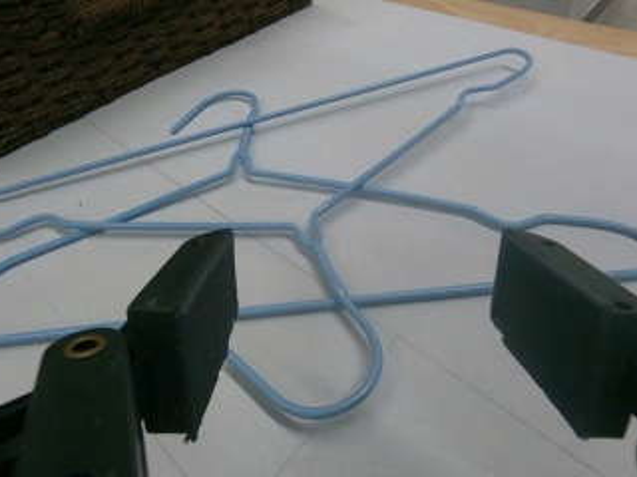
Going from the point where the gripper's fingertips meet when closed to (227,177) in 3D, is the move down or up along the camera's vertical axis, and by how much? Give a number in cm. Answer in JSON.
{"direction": "up", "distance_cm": 4.5}

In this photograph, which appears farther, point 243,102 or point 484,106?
point 243,102

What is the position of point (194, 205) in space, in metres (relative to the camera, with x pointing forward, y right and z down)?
(0.247, -0.071, -0.019)

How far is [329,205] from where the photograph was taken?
234 millimetres

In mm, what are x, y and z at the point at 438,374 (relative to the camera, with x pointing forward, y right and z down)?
(168, 47, 53)

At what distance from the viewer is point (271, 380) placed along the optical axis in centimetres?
17.3

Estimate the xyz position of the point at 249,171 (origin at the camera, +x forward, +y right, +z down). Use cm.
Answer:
(25.9, -4.1, -4.0)

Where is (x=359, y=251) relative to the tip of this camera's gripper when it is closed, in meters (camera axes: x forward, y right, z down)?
(0.102, 0.010, -0.002)

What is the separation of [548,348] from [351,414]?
0.314ft

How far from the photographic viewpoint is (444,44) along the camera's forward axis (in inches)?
13.92

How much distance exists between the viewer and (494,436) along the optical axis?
0.151 metres

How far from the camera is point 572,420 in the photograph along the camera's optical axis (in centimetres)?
7.6

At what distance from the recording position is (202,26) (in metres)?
0.360

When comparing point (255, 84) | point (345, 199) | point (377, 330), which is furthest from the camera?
point (255, 84)

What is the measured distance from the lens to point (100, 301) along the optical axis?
207 mm

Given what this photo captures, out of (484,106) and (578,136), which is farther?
(484,106)

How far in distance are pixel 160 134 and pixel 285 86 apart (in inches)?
3.92

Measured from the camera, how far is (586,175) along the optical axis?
23.5 centimetres

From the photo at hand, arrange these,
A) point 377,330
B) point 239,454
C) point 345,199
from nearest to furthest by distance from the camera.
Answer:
point 239,454
point 377,330
point 345,199

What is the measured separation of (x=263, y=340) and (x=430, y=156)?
0.150 m

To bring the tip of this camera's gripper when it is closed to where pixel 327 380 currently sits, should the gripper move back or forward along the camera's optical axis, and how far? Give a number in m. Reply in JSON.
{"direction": "forward", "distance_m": 0.058}

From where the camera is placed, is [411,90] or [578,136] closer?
[578,136]

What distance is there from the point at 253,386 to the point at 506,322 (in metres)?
0.109

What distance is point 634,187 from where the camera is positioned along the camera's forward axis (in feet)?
0.742

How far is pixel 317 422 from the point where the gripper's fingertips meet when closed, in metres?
0.078

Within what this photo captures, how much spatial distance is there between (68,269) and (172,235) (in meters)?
0.054

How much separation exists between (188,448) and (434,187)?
0.175 metres
